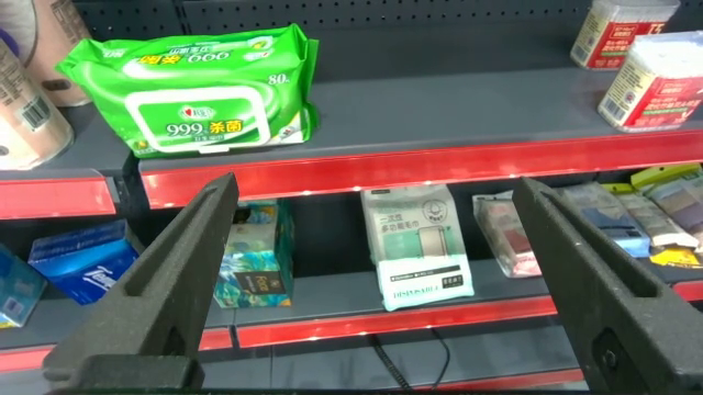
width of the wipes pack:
110 millimetres
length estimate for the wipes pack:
191 millimetres
